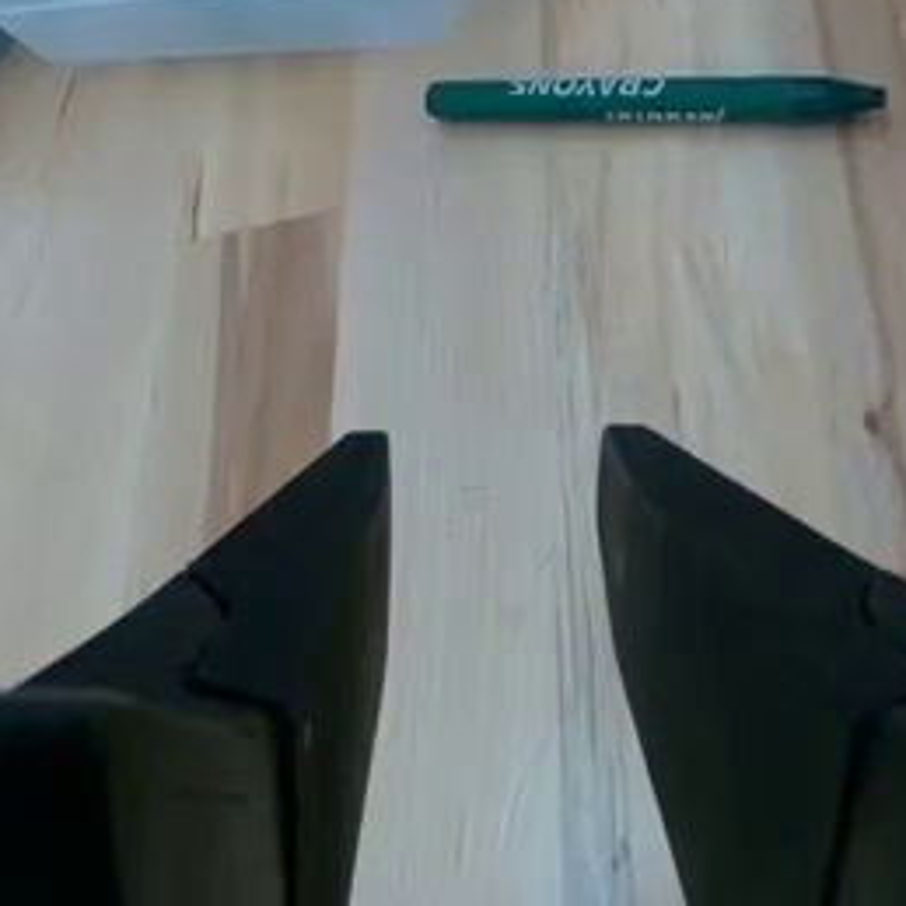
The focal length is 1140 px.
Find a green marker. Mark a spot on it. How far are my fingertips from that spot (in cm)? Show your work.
Where the fingertips would meet: pixel (502, 487), depth ≈ 11.0 cm
Green marker: pixel (554, 99), depth ≈ 22.4 cm
Forward = object depth - fingertip depth = 22.4 - 11.0 = 11.4 cm
Right of the fingertips ≈ 2.1 cm
Down from the fingertips ≈ -5.6 cm
Distance = √(forward² + right² + down²) = √(11.4² + 2.1² + (-5.6)²) = 12.9 cm
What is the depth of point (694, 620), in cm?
8.0
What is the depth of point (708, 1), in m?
0.225
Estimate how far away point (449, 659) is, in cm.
18.7
